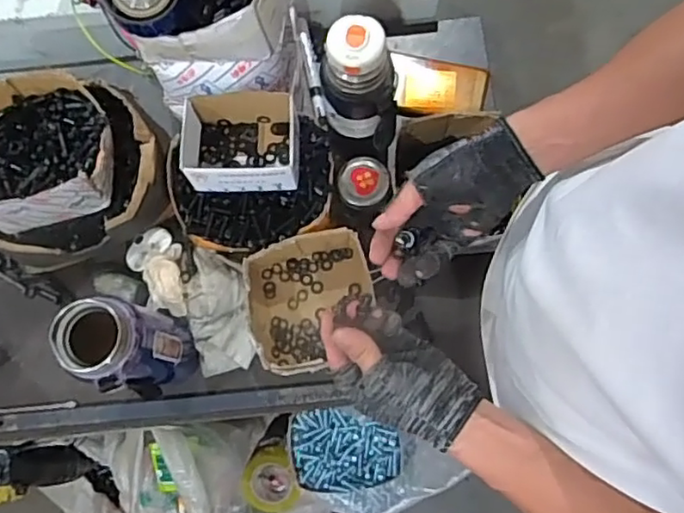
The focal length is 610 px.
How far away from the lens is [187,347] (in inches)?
27.53

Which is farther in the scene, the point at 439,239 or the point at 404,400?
the point at 439,239

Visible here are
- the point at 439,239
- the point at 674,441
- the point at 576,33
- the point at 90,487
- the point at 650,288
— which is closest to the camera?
the point at 674,441

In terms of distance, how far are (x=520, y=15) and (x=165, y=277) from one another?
1.317m

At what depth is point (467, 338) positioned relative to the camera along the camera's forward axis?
0.721 metres

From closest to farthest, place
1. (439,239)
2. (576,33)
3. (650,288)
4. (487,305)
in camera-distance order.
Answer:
(650,288) < (439,239) < (487,305) < (576,33)

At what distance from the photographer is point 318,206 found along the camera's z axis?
695 mm

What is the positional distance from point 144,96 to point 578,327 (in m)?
0.630

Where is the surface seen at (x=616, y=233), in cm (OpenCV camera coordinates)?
(16.9, -1.4, 37.6)

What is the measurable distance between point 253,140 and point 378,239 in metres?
0.227

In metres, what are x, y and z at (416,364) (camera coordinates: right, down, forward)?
(0.063, 0.091, 0.512)

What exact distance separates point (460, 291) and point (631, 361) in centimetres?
39.0

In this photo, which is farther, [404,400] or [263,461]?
[263,461]

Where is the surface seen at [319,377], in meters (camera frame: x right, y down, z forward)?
(-0.026, 0.141, 0.714)

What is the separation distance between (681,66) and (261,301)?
0.492m

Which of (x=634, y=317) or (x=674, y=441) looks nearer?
(x=674, y=441)

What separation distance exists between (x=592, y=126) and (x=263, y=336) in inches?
16.68

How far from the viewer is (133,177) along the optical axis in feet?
2.366

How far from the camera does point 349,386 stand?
0.522 metres

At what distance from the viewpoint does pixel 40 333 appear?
75.3 centimetres

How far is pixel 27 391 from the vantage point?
0.748 meters

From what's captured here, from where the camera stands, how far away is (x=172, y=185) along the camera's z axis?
0.708m

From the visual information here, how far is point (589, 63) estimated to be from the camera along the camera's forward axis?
61.48 inches
